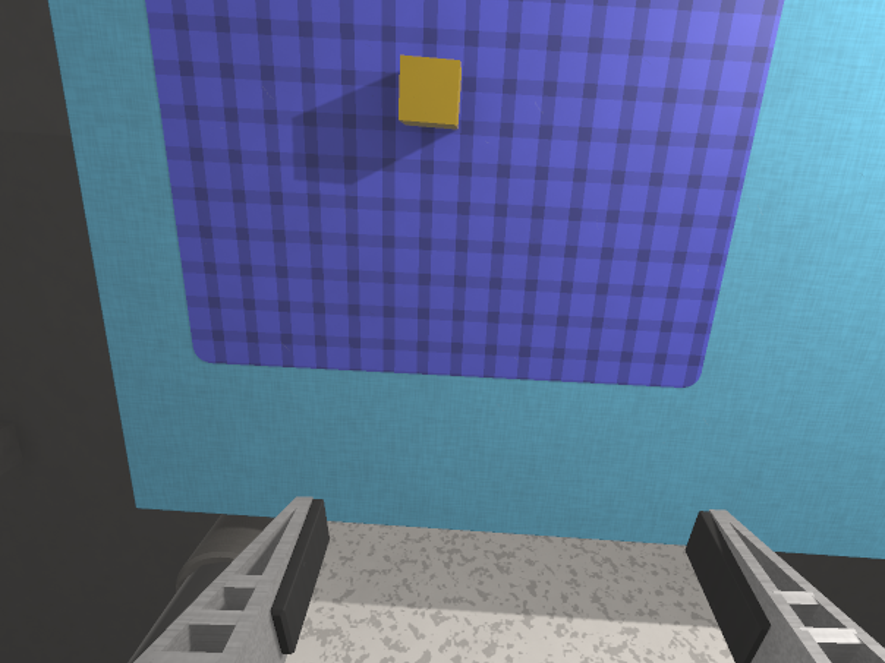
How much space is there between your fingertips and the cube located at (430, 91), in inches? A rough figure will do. 10 inches.
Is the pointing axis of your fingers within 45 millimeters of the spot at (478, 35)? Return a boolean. False
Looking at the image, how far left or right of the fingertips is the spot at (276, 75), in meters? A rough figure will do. 0.13 meters to the left.
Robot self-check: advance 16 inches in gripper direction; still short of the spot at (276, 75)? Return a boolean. False
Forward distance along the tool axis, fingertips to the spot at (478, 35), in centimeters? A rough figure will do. 27 centimeters.
